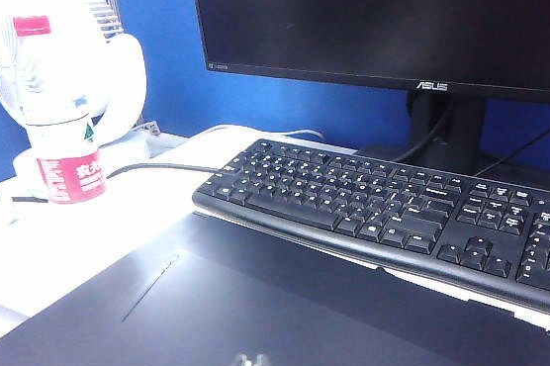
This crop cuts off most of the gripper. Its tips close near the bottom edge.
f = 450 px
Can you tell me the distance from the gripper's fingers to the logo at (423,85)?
404 mm.
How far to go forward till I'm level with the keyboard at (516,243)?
257 mm.
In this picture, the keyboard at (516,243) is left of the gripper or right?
Right.
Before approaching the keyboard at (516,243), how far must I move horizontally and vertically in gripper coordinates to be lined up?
202 mm to the right, then 170 mm down.
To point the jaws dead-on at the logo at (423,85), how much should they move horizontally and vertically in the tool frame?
132 mm to the right, then 66 mm down.
